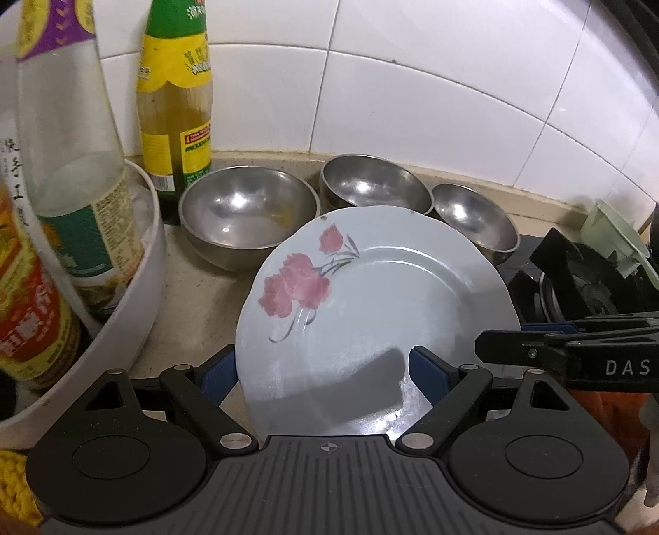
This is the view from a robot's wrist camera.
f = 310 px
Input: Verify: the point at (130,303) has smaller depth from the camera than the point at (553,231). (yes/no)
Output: Yes
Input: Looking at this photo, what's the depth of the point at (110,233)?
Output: 135 millimetres
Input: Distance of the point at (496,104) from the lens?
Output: 308 millimetres
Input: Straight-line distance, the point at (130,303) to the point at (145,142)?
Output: 147 millimetres
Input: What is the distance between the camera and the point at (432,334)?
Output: 163 millimetres
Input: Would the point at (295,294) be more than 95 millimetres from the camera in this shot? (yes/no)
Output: Yes
